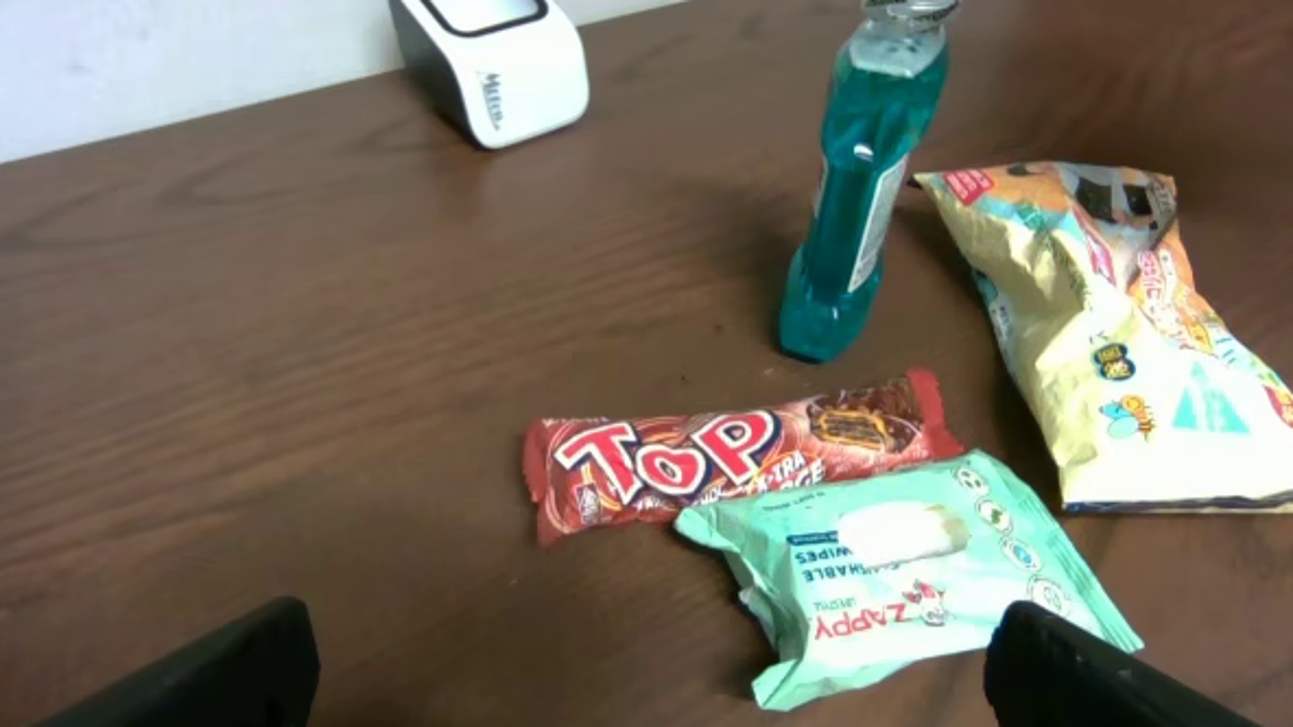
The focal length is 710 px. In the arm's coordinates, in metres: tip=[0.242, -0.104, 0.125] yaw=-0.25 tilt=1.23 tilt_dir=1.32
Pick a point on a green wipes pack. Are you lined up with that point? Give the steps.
Green wipes pack: pixel (887, 562)
Going straight down, the gripper lands: below the picture
Gap right in the picture ≈ 0.076 m
Gap up in the picture ≈ 0.073 m
Picture right, in the arm's axes = (cos(yaw), sin(yaw)) = (cos(-0.25), sin(-0.25)) = (0.969, -0.247)
Picture up, in the arm's axes = (-sin(yaw), cos(yaw)) = (0.247, 0.969)
Move = gap right · picture right + gap up · picture up = 0.076 · (0.969, -0.247) + 0.073 · (0.247, 0.969) = (0.092, 0.052) m
New position = tip + move = (0.242, -0.104) + (0.092, 0.052) = (0.334, -0.052) m
Length of the move = √(0.092² + 0.052²) = 0.106 m
Lined up (within 0.02 m)? 0.106 ≥ 0.02, so no
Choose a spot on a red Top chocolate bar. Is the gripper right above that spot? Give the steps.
Red Top chocolate bar: pixel (614, 472)
Going straight down, the gripper lands: below the picture
Gap right in the picture ≈ -0.010 m
Gap up in the picture ≈ 0.116 m
Picture right, in the arm's axes = (cos(yaw), sin(yaw)) = (cos(-0.25), sin(-0.25)) = (0.969, -0.247)
Picture up, in the arm's axes = (-sin(yaw), cos(yaw)) = (0.247, 0.969)
Move = gap right · picture right + gap up · picture up = -0.010 · (0.969, -0.247) + 0.116 · (0.247, 0.969) = (0.019, 0.115) m
New position = tip + move = (0.242, -0.104) + (0.019, 0.115) = (0.261, 0.011) m
Length of the move = √(0.019² + 0.115²) = 0.117 m
Lined up (within 0.02 m)? 0.117 ≥ 0.02, so no
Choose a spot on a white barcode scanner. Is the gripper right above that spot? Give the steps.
White barcode scanner: pixel (494, 49)
Going straight down, the gripper lands: below the picture
Gap right in the picture ≈ -0.092 m
Gap up in the picture ≈ 0.392 m
Picture right, in the arm's axes = (cos(yaw), sin(yaw)) = (cos(-0.25), sin(-0.25)) = (0.969, -0.247)
Picture up, in the arm's axes = (-sin(yaw), cos(yaw)) = (0.247, 0.969)
Move = gap right · picture right + gap up · picture up = -0.092 · (0.969, -0.247) + 0.392 · (0.247, 0.969) = (0.008, 0.403) m
New position = tip + move = (0.242, -0.104) + (0.008, 0.403) = (0.250, 0.299) m
Length of the move = √(0.008² + 0.403²) = 0.403 m
Lined up (within 0.02 m)? 0.403 ≥ 0.02, so no
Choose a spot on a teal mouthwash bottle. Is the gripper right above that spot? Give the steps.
Teal mouthwash bottle: pixel (892, 60)
Going straight down, the gripper lands: below the picture
Gap right in the picture ≈ 0.081 m
Gap up in the picture ≈ 0.201 m
Picture right, in the arm's axes = (cos(yaw), sin(yaw)) = (cos(-0.25), sin(-0.25)) = (0.969, -0.247)
Picture up, in the arm's axes = (-sin(yaw), cos(yaw)) = (0.247, 0.969)
Move = gap right · picture right + gap up · picture up = 0.081 · (0.969, -0.247) + 0.201 · (0.247, 0.969) = (0.128, 0.175) m
New position = tip + move = (0.242, -0.104) + (0.128, 0.175) = (0.370, 0.071) m
Length of the move = √(0.128² + 0.175²) = 0.217 m
Lined up (within 0.02 m)? 0.217 ≥ 0.02, so no
